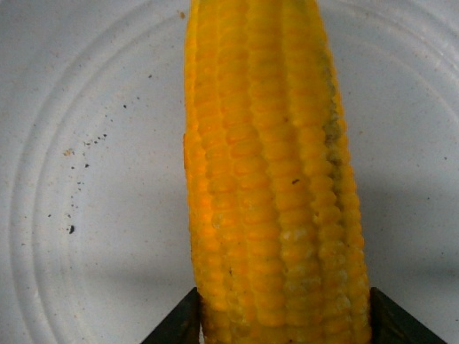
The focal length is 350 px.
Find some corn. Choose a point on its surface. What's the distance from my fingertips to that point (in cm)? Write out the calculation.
Where the fingertips would meet: pixel (275, 297), depth: about 10.0 cm
Corn: pixel (276, 231), depth: about 7.5 cm
Forward = object depth - fingertip depth = 7.5 - 10.0 = -2.5 cm
Right of the fingertips: about -0.2 cm
Down from the fingertips: about -2.0 cm
Straight-line distance = sqrt(forward^2 + right^2 + down^2) = sqrt((-2.5)^2 + (-0.2)^2 + (-2.0)^2) = 3.2 cm
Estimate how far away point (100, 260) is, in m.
0.126
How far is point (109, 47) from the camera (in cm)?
11.5
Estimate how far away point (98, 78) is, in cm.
11.8
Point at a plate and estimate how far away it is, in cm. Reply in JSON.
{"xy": [76, 258], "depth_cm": 12.6}
